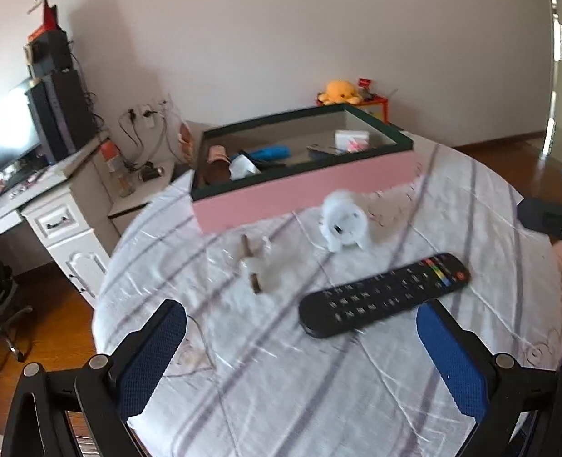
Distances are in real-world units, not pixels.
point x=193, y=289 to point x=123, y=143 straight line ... 131 cm
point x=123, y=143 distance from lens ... 123 cm
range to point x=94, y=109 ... 110 cm
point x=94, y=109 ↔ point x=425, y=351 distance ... 157 cm
